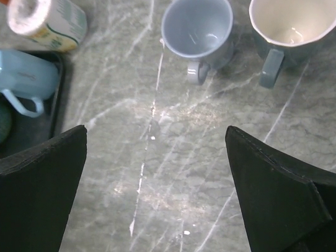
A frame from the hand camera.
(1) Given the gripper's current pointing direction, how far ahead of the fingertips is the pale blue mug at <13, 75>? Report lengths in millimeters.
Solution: 205
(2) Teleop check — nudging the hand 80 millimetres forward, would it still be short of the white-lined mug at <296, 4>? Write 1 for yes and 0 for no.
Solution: 1
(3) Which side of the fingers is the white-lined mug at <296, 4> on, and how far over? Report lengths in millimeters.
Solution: right: 156
